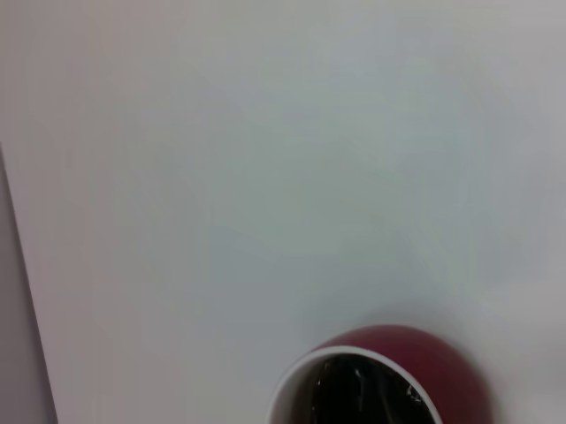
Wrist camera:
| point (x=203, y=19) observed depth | 40.3 cm |
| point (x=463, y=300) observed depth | 28.6 cm |
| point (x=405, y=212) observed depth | 30.8 cm |
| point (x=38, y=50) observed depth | 49.3 cm |
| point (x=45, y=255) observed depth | 45.1 cm |
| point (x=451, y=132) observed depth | 30.2 cm |
